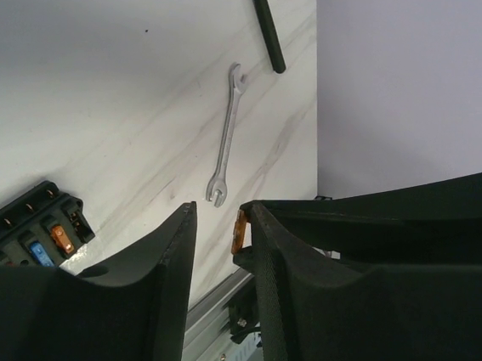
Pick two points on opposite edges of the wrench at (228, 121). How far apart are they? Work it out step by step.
True size ≈ 17.2 cm
Edge pixels: (214, 204), (239, 65)
Apparent size = √((239 - 214)² + (204 - 65)²) = 141 px
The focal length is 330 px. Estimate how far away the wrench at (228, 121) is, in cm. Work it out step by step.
Distance from the camera = focal length × true size / apparent size = 330 × 17.2 / 141 = 40.3 cm
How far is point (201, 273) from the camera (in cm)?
38.5
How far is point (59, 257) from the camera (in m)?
0.211
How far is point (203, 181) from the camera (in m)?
0.374
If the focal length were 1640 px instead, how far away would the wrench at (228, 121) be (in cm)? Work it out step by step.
Distance from the camera = focal length × true size / apparent size = 1640 × 17.2 / 141 = 200.1 cm
